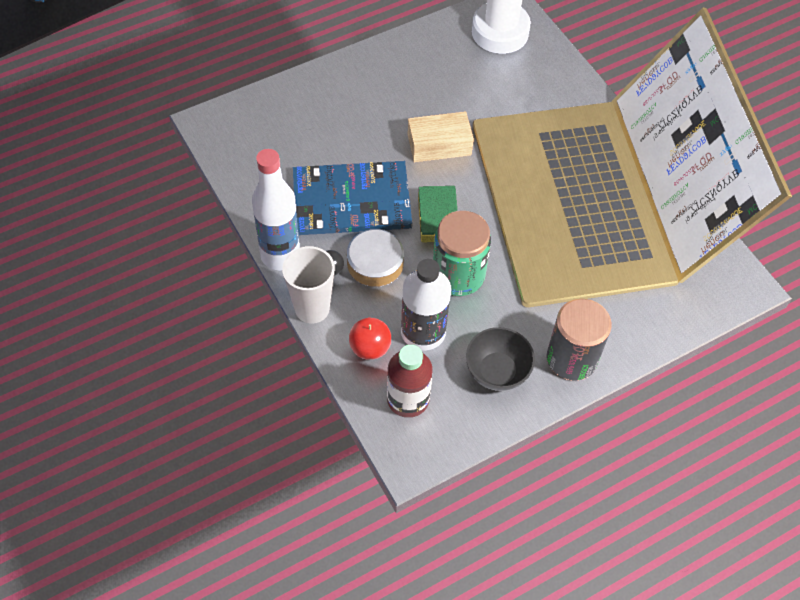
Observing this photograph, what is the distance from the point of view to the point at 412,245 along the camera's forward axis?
1658 millimetres

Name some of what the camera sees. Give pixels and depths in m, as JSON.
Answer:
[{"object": "book", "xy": [352, 197], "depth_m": 1.686}, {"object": "can", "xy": [578, 339], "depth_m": 1.453}]

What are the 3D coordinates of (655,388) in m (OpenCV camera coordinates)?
(0.609, 0.211, 2.596)

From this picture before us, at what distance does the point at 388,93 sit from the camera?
181.5 centimetres

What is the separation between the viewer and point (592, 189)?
1705 millimetres

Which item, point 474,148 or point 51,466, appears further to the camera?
point 51,466

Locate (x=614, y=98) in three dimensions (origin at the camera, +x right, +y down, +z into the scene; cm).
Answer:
(35.4, -33.2, 179.6)

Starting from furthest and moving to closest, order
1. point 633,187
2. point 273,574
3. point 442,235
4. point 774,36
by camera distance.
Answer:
point 774,36 → point 273,574 → point 633,187 → point 442,235

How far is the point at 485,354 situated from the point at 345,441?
39.91 inches

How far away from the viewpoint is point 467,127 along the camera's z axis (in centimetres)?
172.9

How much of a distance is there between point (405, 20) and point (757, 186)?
6.163 ft

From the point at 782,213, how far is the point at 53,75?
2.03 m

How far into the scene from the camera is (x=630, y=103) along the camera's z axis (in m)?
1.76

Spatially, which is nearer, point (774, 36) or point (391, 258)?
point (391, 258)

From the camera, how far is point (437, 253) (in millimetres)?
1550

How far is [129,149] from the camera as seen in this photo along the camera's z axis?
293.4 centimetres

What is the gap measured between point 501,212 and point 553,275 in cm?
13.5

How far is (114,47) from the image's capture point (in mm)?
3124
